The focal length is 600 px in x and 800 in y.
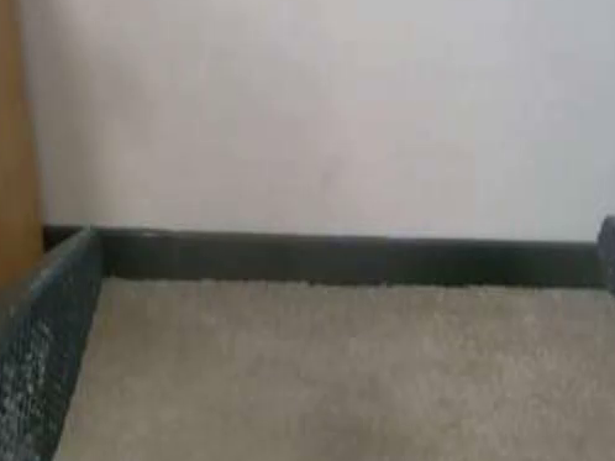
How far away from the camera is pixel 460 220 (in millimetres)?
758

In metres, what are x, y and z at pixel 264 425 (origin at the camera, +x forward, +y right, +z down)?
(0.599, -0.043, 0.146)

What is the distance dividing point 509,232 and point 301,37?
330 millimetres

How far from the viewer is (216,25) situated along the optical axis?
64.5cm

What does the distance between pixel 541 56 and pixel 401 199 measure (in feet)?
0.66

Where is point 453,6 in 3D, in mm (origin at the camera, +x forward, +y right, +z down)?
(656, 160, -184)

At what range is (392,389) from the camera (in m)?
0.64

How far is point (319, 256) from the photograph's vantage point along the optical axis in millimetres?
754

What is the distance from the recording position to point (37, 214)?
27.33 inches

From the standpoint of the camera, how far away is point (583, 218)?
769 millimetres

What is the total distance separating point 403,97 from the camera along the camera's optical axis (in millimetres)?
691

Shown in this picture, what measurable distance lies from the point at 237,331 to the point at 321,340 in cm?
9.7

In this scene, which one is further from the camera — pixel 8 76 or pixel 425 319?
pixel 425 319

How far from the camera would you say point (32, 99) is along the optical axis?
662mm

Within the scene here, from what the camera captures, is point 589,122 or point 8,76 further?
point 589,122

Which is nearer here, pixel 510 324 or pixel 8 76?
pixel 8 76

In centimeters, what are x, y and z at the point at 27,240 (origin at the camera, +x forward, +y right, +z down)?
(66.5, -31.4, 0.8)

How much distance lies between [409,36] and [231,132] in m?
0.22

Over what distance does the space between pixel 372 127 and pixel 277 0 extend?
0.515 feet

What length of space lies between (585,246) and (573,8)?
237mm

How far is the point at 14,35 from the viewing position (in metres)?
0.62
